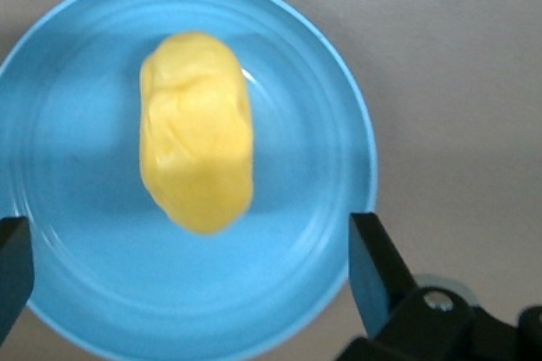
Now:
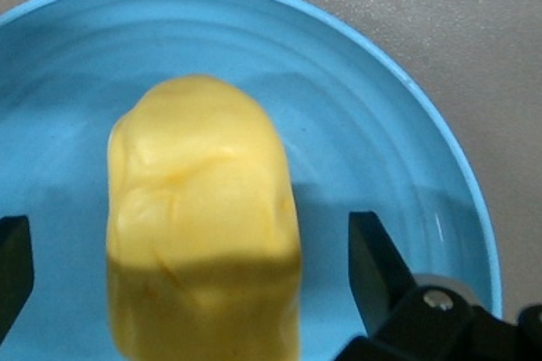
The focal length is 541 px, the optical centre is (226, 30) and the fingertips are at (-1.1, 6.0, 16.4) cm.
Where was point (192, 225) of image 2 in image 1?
[191, 112]
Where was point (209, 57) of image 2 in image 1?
[201, 23]
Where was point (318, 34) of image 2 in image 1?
[269, 9]
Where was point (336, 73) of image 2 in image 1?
[281, 33]
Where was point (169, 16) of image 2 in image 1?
out of view
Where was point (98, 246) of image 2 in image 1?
[132, 141]
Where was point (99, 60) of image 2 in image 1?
[129, 25]
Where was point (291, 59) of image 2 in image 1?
[253, 24]
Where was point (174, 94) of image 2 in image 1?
[180, 41]
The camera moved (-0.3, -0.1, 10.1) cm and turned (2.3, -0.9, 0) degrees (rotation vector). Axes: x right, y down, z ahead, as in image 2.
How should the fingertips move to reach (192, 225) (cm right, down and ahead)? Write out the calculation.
Same point in image 1: (191, 112)
Lens distortion: small
With the camera's turn undone = (191, 112) rotated by (-2.3, 0.9, 0) degrees = (199, 134)
Disparity in y = 134 - 225 = -91 px
Pixels from centre = 134 - 30 = 104 px
Depth = (focal length * move down - pixels from centre * move ahead) / disparity = (541 * (-0.1) - 104 * 10.1) / (-91) = (-54.1 - 1050.4) / (-91) = -1104.5 / (-91) = 12.1 cm
Right of the camera = (x - centre x) * depth / focal length = (192 - 226) * 12.1 / 541 = -0.8 cm
Down from the camera = (y - centre y) * depth / focal length = (225 - 30) * 12.1 / 541 = 4.4 cm
Offset = (right, down, depth) - fingertips = (-0.8, 4.4, 12.1) - (-1.1, 6.0, 16.4) = (0.3, -1.6, -4.3) cm
Between the fingers? no
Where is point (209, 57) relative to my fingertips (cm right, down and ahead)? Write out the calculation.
Same point in image 1: (201, 23)
Lens distortion: small
With the camera's turn undone = (201, 23) rotated by (-2.3, 0.9, 0) degrees = (210, 45)
Disparity in y = 45 - 57 = -12 px
Pixels from centre = 45 - 30 = 15 px
Depth = (focal length * move down - pixels from centre * move ahead) / disparity = (541 * (-0.1) - 15 * 10.1) / (-12) = (-54.1 - 151.5) / (-12) = -205.6 / (-12) = 17.1 cm
Right of the camera = (x - centre x) * depth / focal length = (209 - 226) * 17.1 / 541 = -0.5 cm
Down from the camera = (y - centre y) * depth / focal length = (57 - 30) * 17.1 / 541 = 0.9 cm
Offset = (right, down, depth) - fingertips = (-0.5, 0.9, 17.1) - (-1.1, 6.0, 16.4) = (0.6, -5.1, 0.7) cm
Between the fingers? no
